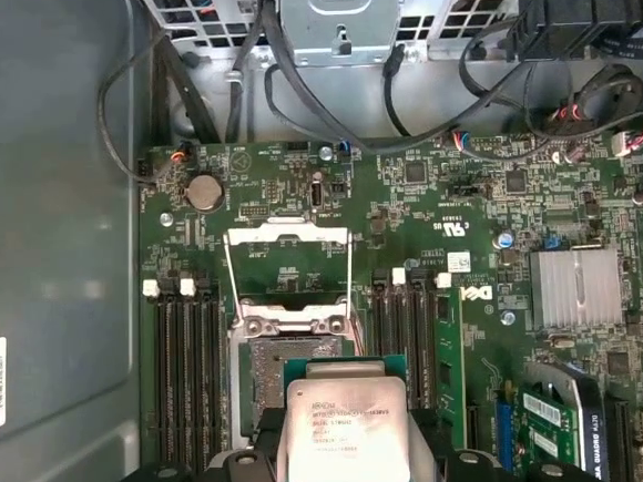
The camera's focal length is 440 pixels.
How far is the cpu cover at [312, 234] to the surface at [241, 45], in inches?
Around 5.0 in, point to point.

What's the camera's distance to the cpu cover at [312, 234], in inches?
Depth: 10.0 in.

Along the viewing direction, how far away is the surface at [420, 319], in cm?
Depth: 24.5 cm.

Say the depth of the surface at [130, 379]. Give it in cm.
Roughly 24.1 cm from the viewpoint.

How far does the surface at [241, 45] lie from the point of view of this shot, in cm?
Close to 27.3 cm.

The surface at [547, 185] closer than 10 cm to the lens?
No.

